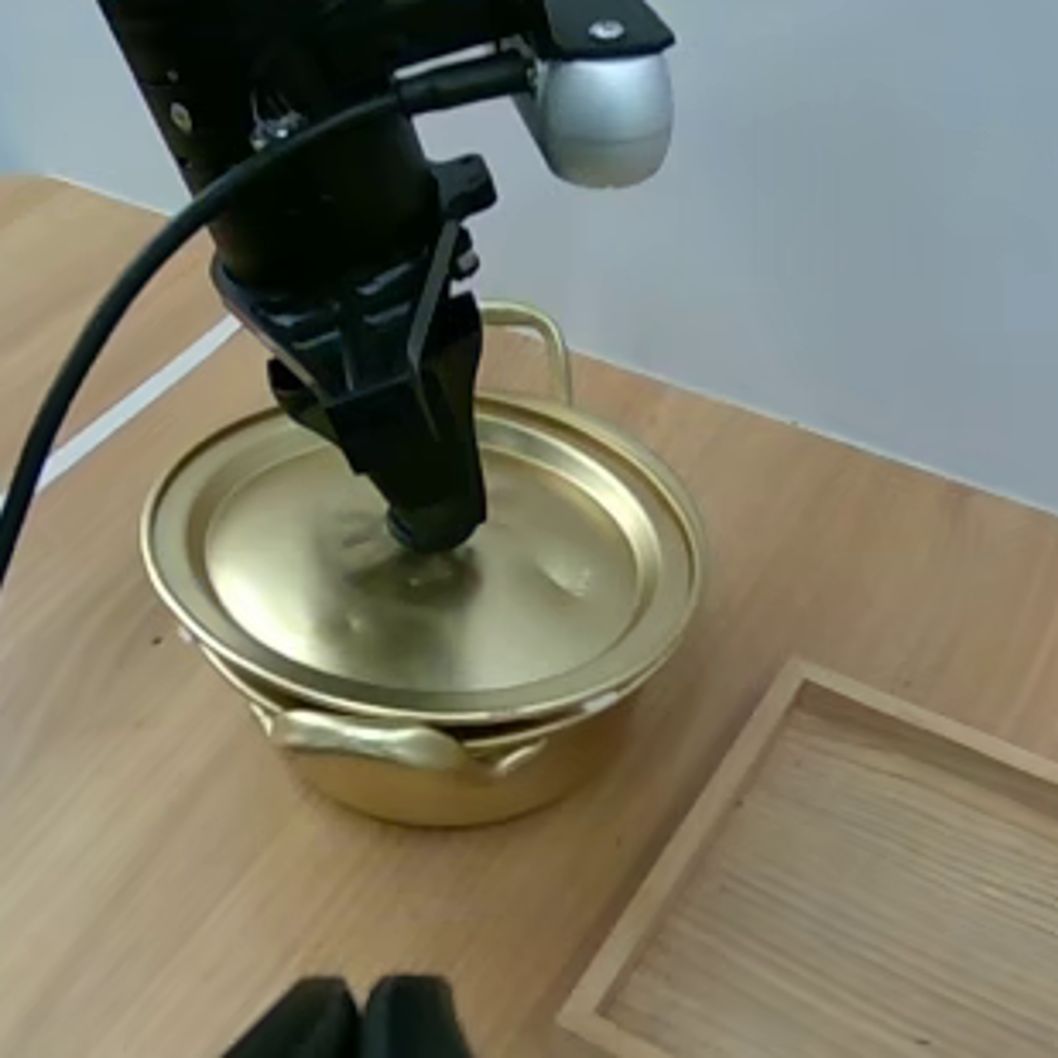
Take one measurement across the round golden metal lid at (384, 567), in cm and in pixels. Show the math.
Real size ≈ 16.7 cm
Edges: (154, 582), (701, 547)
Apparent size = √((701 − 154)² + (582 − 547)²) = 548 px
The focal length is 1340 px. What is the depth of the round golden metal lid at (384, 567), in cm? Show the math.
Depth = focal length × real size ÷ apparent size = 1340 × 16.7 ÷ 548 = 40.8 cm
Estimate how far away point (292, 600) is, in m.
0.394
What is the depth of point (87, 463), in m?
0.566
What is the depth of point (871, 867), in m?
0.414
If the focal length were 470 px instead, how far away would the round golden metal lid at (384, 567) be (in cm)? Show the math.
Depth = focal length × real size ÷ apparent size = 470 × 16.7 ÷ 548 = 14.3 cm
